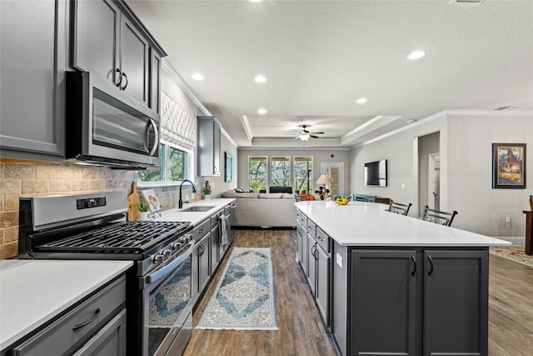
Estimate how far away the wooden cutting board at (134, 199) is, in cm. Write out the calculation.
Edge pixels: (133, 181), (133, 221)
Real size ≈ 33.2 cm
Apparent size = 221 - 181 = 40 px
Focal length ≈ 270 px
Distance from the camera = focal length · real size / apparent size = 270 · 33.2 / 40 = 224.1 cm
